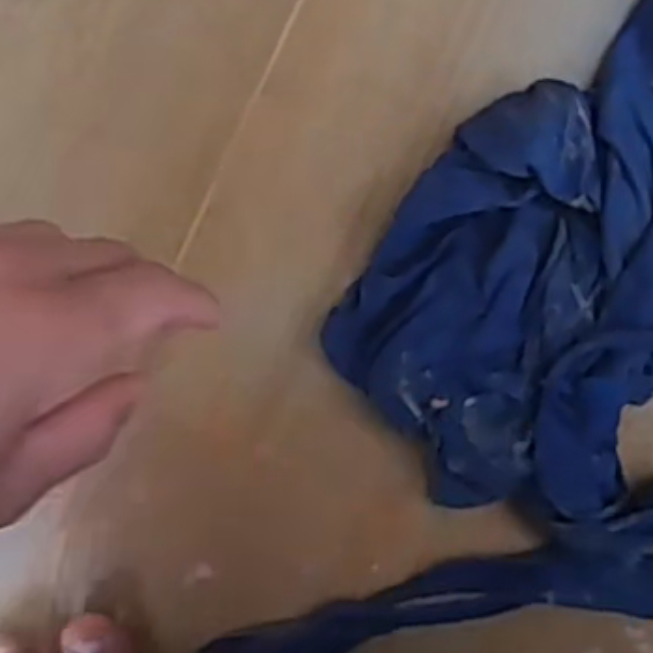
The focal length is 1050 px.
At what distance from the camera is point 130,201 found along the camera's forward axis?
19.88 inches

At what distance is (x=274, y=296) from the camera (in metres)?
0.502

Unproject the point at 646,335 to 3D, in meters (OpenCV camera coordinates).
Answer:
(0.137, 0.004, 0.439)

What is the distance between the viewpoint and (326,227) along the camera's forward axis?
0.494 m

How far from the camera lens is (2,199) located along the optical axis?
0.507m

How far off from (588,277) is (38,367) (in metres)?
0.259

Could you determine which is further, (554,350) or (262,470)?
(262,470)

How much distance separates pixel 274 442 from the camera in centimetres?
51.1

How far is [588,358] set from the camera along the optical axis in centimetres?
44.7

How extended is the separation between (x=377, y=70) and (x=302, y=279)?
104 millimetres

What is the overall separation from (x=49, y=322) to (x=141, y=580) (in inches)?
10.87

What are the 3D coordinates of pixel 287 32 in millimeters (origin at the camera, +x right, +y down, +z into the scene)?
(-18, -137, 483)

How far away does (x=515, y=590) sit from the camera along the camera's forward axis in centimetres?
49.6

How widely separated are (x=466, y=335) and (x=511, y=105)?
0.103 metres

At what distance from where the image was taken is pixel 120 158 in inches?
19.76

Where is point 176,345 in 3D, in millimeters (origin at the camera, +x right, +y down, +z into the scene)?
(-70, 8, 508)

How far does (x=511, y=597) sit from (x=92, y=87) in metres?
0.310

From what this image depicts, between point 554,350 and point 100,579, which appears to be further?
point 100,579

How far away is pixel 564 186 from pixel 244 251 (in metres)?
0.156

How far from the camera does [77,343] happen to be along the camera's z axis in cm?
29.1
